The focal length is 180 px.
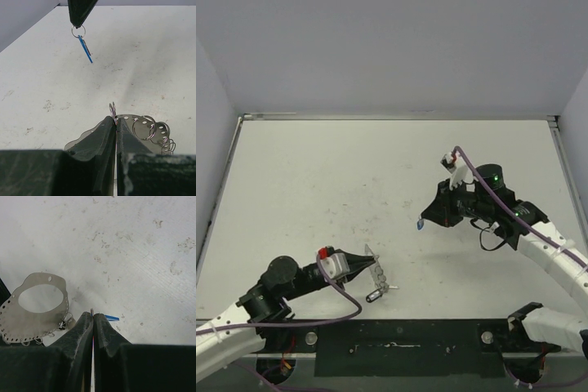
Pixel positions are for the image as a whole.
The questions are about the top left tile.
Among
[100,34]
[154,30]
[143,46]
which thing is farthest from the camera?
[100,34]

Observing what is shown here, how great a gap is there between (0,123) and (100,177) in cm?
43.8

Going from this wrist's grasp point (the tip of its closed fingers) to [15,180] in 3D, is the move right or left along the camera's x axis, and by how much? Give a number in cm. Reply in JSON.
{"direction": "left", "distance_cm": 2.9}

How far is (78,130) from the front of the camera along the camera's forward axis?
0.367 metres

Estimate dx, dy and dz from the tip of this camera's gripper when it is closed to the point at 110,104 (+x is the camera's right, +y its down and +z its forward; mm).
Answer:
(13, -5, 232)

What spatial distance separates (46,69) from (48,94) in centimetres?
10.6

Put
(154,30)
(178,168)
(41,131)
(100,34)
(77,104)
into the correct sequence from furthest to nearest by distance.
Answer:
(100,34), (154,30), (77,104), (41,131), (178,168)

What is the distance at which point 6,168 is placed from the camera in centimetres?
3.4

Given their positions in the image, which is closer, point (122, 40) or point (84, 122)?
point (84, 122)

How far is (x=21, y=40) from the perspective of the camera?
0.712 metres

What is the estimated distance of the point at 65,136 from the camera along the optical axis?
0.367m

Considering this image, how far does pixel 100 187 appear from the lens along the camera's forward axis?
68 mm

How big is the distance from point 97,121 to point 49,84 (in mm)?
192

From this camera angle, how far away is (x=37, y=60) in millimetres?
586

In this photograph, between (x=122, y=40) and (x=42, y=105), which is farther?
(x=122, y=40)

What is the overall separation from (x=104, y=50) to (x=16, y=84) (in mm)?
267

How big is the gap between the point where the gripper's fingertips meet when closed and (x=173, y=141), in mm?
196

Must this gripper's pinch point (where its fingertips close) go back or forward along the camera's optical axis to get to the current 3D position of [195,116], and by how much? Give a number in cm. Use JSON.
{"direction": "forward", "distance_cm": 16.4}

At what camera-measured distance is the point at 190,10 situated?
1.832 ft

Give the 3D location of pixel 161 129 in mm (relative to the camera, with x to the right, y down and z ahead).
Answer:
(119, 58, 317)

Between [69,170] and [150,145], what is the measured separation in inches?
11.33

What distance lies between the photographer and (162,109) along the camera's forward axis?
1.121 ft

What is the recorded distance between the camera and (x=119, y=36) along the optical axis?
0.558 m

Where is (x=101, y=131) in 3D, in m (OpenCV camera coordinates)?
(0.002, 0.020, 0.106)

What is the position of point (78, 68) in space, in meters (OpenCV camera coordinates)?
(-0.052, -0.082, 0.504)

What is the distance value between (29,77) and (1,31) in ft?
1.038

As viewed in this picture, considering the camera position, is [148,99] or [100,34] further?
[100,34]
